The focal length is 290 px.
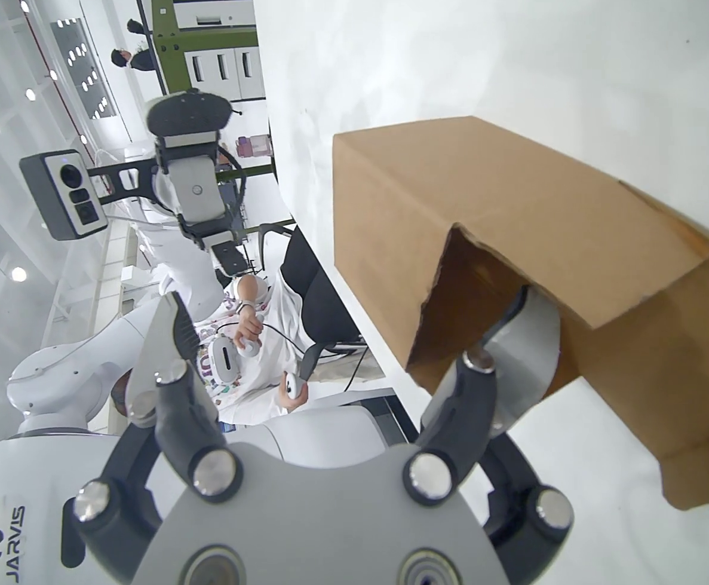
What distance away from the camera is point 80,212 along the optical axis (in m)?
0.196

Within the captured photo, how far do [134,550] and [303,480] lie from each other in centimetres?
3.9

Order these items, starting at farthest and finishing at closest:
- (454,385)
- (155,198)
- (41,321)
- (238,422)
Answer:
(41,321)
(238,422)
(155,198)
(454,385)

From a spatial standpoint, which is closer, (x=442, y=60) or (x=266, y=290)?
(x=442, y=60)

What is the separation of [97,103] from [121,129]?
657 millimetres

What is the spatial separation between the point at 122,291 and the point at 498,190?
6.780 metres

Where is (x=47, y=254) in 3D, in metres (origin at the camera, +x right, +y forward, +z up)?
(-5.351, 4.255, 0.641)

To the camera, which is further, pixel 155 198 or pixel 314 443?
pixel 314 443

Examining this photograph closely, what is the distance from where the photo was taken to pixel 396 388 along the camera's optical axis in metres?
0.385

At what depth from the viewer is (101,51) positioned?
14.670 ft

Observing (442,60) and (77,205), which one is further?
(77,205)

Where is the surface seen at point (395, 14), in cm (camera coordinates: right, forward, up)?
(2.7, 16.0, 17.4)

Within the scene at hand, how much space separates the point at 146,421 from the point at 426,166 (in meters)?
0.121

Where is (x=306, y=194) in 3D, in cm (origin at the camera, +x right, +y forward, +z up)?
(-7.9, 44.3, 15.8)

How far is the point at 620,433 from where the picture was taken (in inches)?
5.13

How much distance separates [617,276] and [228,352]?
1.005 meters

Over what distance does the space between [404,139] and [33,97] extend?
8089 millimetres

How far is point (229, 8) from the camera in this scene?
0.655m

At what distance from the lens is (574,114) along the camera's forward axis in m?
0.104

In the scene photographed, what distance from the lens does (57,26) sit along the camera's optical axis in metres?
3.997

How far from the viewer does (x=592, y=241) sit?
0.082 metres

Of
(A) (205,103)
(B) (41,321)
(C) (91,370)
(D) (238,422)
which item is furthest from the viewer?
(B) (41,321)

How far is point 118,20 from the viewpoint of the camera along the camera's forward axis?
4172 millimetres
